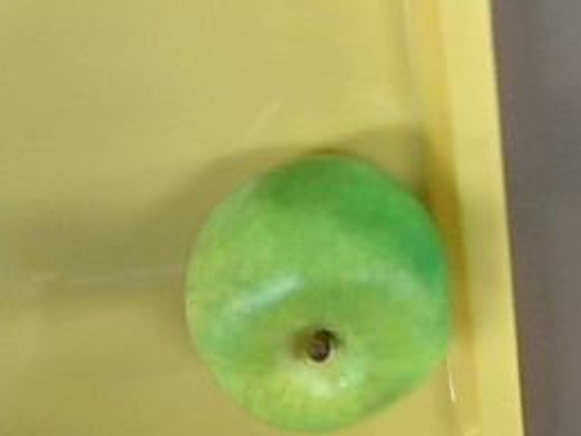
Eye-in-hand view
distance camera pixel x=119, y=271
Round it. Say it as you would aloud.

Thirty-two centimetres.

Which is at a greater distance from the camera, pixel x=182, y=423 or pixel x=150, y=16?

Pixel x=182, y=423.

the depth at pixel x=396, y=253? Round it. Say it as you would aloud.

Twenty-four centimetres.

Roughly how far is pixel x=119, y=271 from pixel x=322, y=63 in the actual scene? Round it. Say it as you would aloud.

Eleven centimetres.

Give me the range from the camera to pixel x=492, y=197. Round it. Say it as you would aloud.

Twenty-six centimetres.

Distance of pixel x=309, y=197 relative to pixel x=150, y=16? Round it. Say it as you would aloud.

Eight centimetres.

